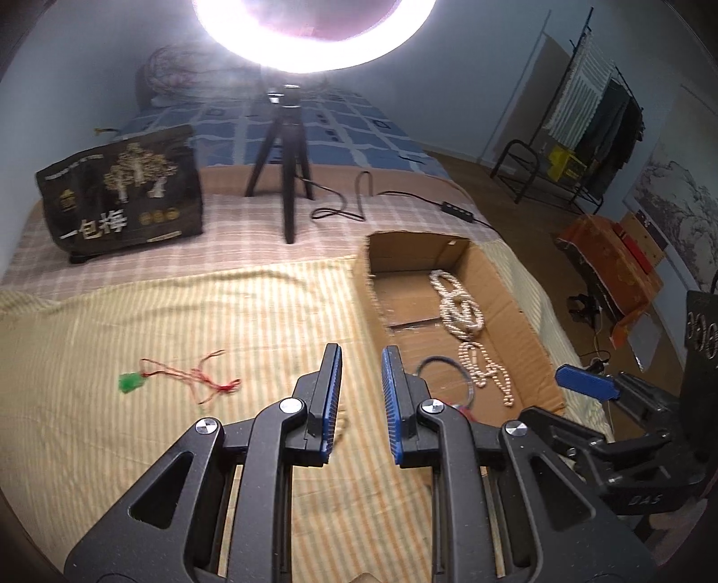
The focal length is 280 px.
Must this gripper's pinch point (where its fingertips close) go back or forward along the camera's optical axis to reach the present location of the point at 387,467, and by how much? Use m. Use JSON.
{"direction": "forward", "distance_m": 0.073}

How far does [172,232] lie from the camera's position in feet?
0.951

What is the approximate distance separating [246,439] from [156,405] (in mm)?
202

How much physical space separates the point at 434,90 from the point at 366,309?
176.1cm

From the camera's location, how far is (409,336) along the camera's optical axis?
29.7cm

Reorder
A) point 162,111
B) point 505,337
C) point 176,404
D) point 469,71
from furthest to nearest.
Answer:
point 469,71
point 162,111
point 505,337
point 176,404

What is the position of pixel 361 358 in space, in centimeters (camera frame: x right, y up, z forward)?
(0.1, -7.5, 27.0)

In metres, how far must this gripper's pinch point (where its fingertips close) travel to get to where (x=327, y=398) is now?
0.049

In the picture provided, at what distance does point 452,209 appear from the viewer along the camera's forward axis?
0.510 m

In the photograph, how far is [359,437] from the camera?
0.710 ft

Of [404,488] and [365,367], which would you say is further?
[365,367]

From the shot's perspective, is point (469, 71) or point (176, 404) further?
point (469, 71)

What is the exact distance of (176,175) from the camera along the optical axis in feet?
0.822

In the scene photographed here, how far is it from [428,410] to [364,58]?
338 mm

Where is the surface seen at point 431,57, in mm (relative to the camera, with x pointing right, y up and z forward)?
(432, 1366, 1218)

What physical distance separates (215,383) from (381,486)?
17.3cm

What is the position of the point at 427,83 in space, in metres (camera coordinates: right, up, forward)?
(0.429, 1.252, 1.372)

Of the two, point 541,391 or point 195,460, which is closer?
point 195,460

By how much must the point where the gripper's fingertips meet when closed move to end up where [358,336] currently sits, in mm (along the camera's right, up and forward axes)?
(-1, -21, 156)

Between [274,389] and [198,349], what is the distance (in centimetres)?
8.5

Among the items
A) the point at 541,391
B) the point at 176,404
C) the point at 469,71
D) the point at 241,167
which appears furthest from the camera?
the point at 469,71

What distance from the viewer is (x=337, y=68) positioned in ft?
0.803

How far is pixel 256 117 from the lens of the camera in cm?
68.5

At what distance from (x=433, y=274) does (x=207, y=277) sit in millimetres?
281

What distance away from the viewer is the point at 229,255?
312mm

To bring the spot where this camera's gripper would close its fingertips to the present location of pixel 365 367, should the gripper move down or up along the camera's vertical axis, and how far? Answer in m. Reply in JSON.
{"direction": "down", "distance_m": 0.049}

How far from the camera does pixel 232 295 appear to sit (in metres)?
0.275
